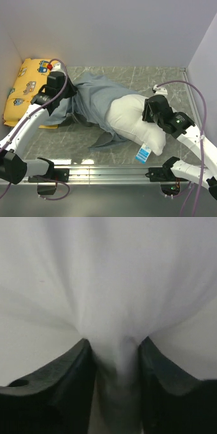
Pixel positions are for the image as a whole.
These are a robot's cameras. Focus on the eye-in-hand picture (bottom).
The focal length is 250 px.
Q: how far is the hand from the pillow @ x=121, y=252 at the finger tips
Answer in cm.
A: roughly 6.4 centimetres
